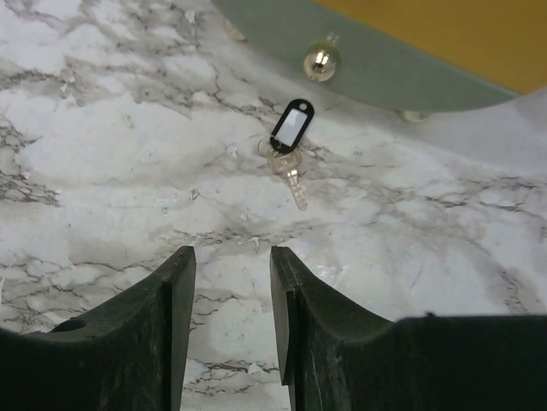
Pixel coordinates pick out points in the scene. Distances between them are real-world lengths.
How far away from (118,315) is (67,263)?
8.78 inches

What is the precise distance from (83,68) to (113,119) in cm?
5.2

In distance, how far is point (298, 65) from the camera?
26.7 centimetres

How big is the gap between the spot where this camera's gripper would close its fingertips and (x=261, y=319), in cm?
13.5

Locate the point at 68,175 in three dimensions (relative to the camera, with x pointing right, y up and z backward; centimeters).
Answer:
(-15.8, 2.3, -27.5)

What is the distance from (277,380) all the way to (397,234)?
0.453 feet

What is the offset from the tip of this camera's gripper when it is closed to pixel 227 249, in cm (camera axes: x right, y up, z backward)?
(-1.8, -1.3, -12.6)

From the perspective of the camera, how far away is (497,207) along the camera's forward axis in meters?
0.292

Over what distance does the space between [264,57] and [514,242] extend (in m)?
0.240

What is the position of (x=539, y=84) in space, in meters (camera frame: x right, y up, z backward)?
(0.135, 0.061, -0.195)

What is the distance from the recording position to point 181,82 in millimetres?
294

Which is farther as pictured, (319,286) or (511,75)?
(511,75)

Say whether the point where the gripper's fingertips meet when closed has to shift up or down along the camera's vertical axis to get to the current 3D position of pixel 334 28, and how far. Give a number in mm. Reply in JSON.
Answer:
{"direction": "up", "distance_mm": 121}

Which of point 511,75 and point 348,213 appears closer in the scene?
point 511,75

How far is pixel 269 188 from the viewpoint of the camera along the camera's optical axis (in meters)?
0.284

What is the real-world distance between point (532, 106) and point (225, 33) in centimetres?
25.5

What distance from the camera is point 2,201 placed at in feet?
0.881

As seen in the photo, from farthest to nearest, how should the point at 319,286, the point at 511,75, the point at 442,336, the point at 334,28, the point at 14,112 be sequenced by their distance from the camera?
the point at 14,112
the point at 334,28
the point at 511,75
the point at 319,286
the point at 442,336

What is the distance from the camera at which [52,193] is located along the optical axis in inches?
10.71

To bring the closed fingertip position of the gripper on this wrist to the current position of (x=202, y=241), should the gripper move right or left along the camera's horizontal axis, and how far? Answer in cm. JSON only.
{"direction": "left", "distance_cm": 3.7}

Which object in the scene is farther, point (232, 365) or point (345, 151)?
point (345, 151)

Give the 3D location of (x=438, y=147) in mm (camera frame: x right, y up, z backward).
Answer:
(129, 45, -298)

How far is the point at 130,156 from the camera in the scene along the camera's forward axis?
0.281 m

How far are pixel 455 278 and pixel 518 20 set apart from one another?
0.179 meters

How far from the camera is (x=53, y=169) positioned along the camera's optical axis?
27.5 centimetres

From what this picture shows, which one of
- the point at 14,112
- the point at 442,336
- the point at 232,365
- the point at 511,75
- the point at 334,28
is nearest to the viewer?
the point at 442,336

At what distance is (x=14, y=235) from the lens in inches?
10.44
